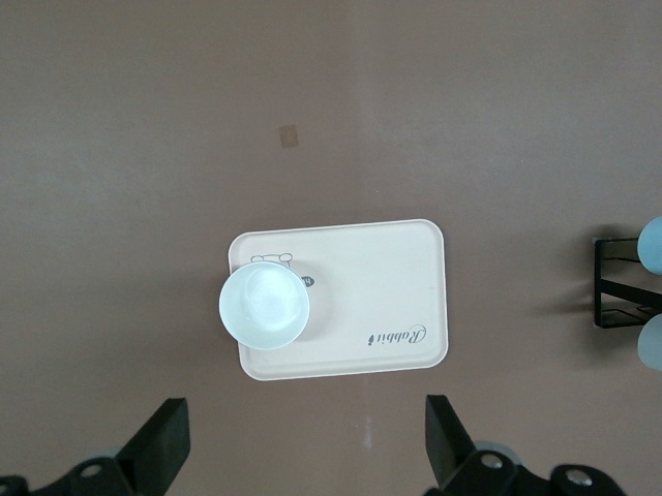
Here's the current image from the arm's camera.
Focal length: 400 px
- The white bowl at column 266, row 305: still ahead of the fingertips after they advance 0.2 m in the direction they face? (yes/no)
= Yes.
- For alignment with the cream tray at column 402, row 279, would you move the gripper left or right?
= right
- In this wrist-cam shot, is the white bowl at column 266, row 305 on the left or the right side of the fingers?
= left
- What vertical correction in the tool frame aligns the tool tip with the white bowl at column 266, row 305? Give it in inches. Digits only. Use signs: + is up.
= -1.9
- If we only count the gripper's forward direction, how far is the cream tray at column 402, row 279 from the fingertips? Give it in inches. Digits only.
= 16.4
